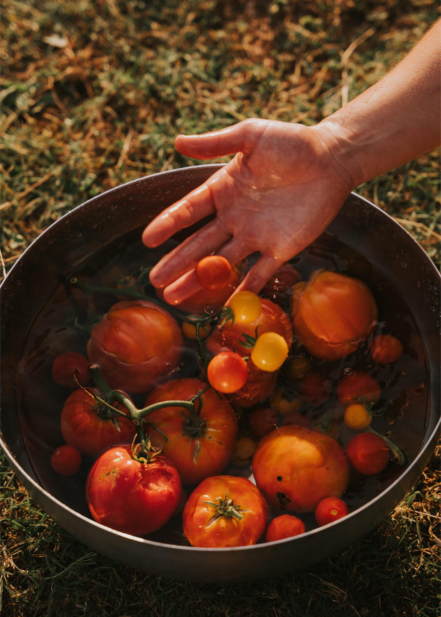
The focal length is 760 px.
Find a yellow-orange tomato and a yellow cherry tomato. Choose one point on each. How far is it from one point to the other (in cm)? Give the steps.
Yellow-orange tomato: at (299, 467), depth ≈ 55.1 cm
Yellow cherry tomato: at (269, 352), depth ≈ 57.1 cm
Difference across the image ≈ 8.6 cm
Depth difference = 57.1 − 55.1 = 2.0 cm
Distance = √(difference across the image² + depth difference²) = √(8.6² + 2.0²) = 8.8 cm
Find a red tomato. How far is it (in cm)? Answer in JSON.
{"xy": [191, 432], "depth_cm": 56.8}
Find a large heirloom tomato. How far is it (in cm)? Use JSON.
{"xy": [232, 342], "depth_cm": 61.6}
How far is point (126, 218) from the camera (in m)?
0.670
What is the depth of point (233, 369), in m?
0.563
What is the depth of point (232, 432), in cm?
58.6
